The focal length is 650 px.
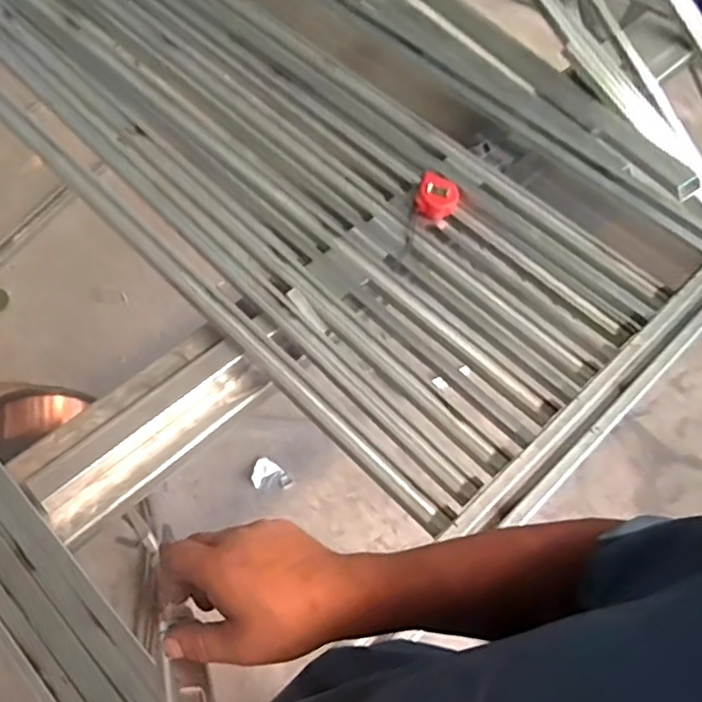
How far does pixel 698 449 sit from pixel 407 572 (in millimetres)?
1929

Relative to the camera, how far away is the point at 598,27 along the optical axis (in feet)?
4.92

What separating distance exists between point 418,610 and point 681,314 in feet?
2.63

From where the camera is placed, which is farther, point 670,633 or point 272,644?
point 272,644

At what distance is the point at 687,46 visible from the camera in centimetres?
166.2

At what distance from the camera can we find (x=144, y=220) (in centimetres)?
105.6

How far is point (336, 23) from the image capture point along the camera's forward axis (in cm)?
141.5

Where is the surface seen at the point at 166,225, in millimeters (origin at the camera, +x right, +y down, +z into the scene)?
(-305, -204, 1054)

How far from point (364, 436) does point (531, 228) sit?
19.35 inches

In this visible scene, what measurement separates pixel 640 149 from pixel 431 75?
0.42m

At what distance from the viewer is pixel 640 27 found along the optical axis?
68.61 inches

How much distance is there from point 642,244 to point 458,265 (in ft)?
1.04

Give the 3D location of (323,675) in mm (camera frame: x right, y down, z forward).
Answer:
(-24, 269, 528)

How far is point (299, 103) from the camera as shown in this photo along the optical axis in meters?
1.26

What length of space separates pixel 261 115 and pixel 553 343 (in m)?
0.66

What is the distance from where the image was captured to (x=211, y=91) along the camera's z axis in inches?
49.61

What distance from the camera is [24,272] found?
1.88m

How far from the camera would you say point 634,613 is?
0.30m

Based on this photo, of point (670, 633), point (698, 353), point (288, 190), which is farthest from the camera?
point (698, 353)

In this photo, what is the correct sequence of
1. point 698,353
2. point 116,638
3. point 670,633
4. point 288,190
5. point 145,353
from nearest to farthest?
point 670,633
point 116,638
point 288,190
point 145,353
point 698,353

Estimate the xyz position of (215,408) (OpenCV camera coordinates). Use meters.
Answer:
(-0.205, 0.086, 0.953)

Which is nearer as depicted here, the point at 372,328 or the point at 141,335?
the point at 372,328

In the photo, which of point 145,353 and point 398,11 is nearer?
point 398,11
